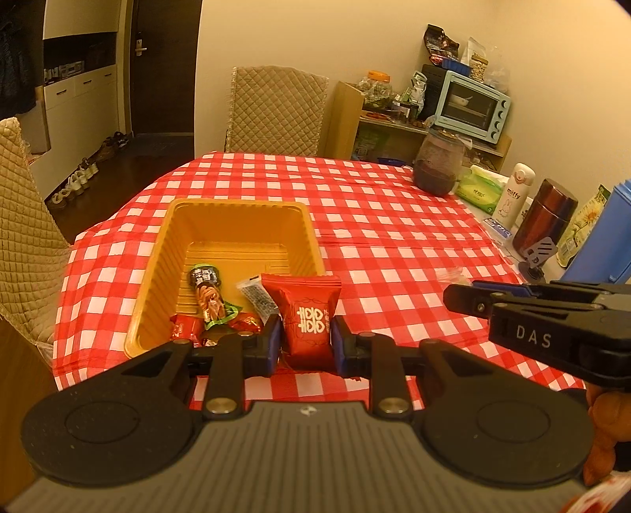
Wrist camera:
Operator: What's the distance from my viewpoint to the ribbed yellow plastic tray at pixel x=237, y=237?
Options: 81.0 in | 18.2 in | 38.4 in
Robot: 18.2 in
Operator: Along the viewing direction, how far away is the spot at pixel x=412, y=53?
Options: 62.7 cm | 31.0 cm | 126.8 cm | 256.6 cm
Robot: 126.8 cm
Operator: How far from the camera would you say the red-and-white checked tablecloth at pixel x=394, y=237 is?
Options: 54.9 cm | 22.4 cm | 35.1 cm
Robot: 54.9 cm
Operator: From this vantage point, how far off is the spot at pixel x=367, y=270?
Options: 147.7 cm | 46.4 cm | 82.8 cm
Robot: 46.4 cm
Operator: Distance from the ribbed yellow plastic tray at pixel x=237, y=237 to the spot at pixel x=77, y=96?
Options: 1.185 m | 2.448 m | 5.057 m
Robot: 2.448 m
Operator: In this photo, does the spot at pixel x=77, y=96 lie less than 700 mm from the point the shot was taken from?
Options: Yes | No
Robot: No
